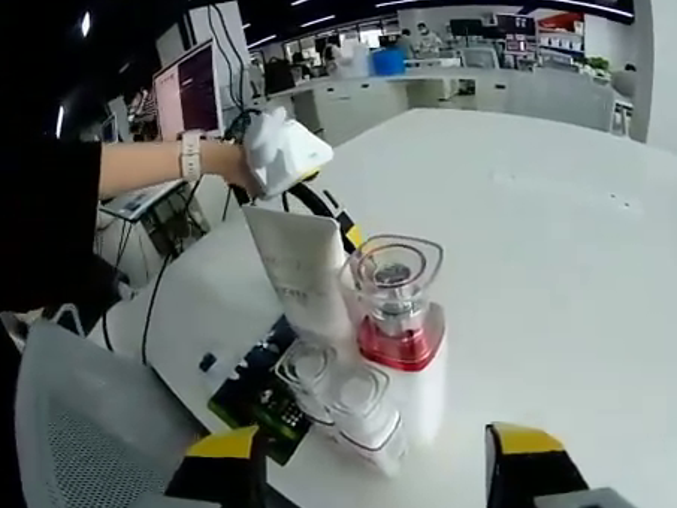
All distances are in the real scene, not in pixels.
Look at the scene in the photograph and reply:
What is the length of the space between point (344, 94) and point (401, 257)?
3.03 m

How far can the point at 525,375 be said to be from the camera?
0.22 meters

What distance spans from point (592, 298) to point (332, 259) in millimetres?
305

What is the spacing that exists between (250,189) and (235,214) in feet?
1.08

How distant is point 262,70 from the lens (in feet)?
10.31

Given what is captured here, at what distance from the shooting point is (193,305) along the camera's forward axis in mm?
411

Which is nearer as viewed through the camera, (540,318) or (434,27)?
(540,318)

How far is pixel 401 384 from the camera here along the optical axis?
0.445ft

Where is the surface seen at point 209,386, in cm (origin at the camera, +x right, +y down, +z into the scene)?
(-13.9, 13.3, 29.1)

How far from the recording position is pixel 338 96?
2793mm

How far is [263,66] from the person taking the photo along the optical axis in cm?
314.4

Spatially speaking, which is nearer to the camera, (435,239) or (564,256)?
(564,256)

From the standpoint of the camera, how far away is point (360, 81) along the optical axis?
8.409 ft

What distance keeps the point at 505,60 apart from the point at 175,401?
16.114ft

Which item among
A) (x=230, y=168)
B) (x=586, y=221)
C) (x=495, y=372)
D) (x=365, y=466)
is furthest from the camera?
(x=586, y=221)

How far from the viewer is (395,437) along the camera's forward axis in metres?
0.15

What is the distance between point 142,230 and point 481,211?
6.316 ft

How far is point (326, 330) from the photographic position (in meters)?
0.15

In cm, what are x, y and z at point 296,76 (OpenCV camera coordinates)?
(-57.1, -219.4, 344.3)

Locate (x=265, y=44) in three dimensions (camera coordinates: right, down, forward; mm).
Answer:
(-1401, -3733, 4584)

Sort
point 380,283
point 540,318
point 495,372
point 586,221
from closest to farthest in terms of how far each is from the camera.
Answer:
point 380,283, point 495,372, point 540,318, point 586,221

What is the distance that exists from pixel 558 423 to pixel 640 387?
0.10 m

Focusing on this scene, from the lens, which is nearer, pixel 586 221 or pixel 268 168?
pixel 268 168
